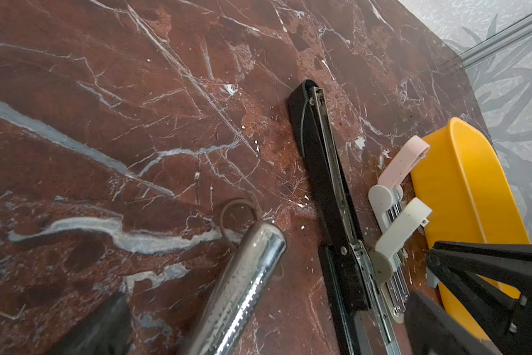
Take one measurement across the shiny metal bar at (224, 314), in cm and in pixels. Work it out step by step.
Physical size ≈ 2.3 cm
Edges: (206, 305), (245, 326)
Size in pixels = √((245 − 206)² + (326 − 305)²) = 44 px
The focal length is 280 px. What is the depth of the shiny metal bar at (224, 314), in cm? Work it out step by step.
Distance from the camera = focal length × physical size / size in pixels = 280 × 2.3 / 44 = 14.6 cm
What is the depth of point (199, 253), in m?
0.18
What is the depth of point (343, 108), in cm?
33.4
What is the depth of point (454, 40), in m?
0.77
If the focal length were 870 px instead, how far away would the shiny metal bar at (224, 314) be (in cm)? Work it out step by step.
Distance from the camera = focal length × physical size / size in pixels = 870 × 2.3 / 44 = 45.5 cm
